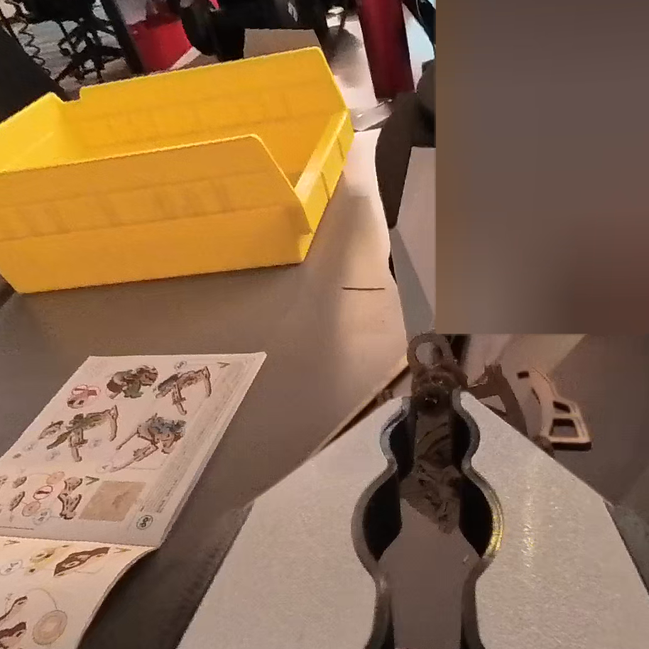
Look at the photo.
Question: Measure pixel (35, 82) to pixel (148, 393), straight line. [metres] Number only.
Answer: 1.015

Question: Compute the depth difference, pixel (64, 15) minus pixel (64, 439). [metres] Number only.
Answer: 4.216

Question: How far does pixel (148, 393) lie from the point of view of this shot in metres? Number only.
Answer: 0.406

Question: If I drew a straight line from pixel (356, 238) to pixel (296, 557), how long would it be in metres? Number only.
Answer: 0.441

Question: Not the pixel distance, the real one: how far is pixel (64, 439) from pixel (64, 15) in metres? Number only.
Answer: 4.836

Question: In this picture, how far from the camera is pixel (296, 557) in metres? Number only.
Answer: 0.083

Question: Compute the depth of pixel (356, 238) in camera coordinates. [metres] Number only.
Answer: 0.510

